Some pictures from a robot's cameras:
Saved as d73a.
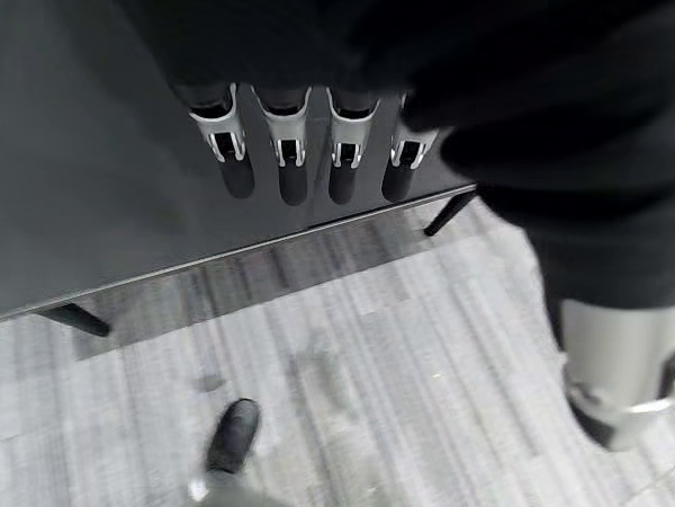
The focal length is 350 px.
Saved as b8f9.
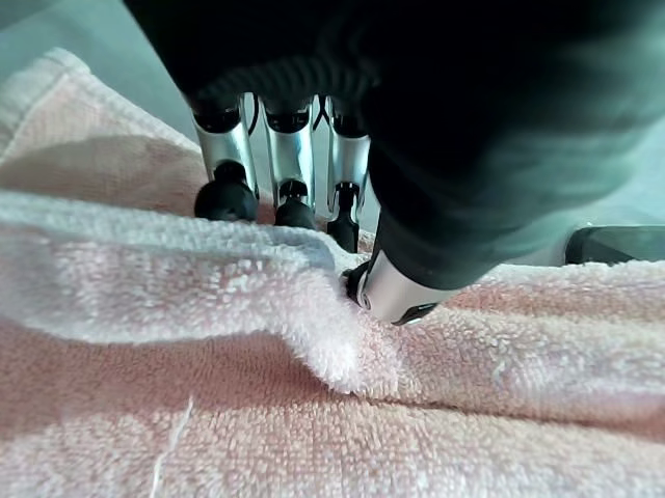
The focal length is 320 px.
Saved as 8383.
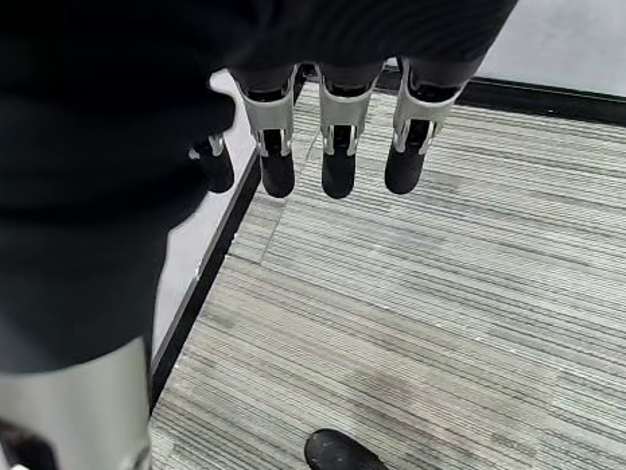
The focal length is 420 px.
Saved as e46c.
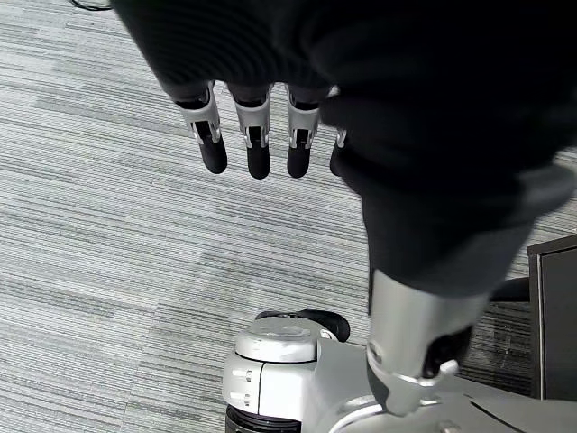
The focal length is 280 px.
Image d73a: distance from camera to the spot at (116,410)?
21.1 inches.

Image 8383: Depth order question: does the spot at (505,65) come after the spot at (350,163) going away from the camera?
Yes.

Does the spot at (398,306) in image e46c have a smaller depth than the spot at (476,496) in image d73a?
Yes.

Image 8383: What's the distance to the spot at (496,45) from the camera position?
25.7 inches.

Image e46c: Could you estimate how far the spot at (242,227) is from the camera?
23.5 inches.

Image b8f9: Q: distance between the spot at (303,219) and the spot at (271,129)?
1.5 inches.

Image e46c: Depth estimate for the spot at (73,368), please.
20.9 inches.

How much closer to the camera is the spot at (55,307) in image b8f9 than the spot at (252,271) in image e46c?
17.9 inches.

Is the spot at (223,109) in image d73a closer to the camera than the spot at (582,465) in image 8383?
Yes.

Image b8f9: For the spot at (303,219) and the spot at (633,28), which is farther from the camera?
The spot at (303,219).

